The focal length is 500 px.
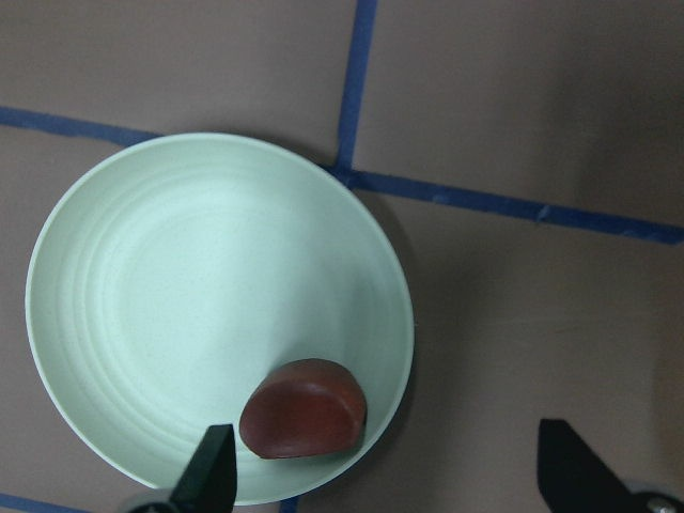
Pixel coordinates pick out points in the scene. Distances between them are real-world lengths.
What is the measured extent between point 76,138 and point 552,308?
27.3cm

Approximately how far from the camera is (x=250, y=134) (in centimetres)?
26.2

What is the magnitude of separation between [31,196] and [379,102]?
19.9cm

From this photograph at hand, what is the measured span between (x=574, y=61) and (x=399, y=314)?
15.4 cm

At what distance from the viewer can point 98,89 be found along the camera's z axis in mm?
262

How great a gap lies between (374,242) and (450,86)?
0.089m

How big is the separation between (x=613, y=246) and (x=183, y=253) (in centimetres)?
23.0

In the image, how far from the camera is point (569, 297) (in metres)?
0.267

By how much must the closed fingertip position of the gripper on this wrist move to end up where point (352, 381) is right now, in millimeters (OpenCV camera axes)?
(-9, 7, 101)

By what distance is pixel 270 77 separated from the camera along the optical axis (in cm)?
25.6

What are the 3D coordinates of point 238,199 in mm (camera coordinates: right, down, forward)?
(-56, -31, 263)

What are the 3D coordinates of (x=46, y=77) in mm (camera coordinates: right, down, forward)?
(-158, -96, 262)

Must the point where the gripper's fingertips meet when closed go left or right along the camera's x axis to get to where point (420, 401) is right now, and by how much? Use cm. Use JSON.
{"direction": "right", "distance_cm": 3.1}

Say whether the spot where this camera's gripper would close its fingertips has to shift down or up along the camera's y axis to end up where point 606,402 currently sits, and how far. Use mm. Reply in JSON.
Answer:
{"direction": "down", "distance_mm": 23}

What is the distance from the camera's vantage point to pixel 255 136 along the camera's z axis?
0.859ft

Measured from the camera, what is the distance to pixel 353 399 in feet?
0.817

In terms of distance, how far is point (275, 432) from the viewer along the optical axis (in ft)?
0.806

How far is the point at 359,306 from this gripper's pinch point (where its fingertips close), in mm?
112

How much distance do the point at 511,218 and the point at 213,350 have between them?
17.9 centimetres

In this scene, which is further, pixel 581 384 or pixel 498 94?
pixel 581 384

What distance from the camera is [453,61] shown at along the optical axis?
0.250 meters

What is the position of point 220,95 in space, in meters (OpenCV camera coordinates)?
(-0.065, -0.085, 0.259)

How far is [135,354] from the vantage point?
283mm
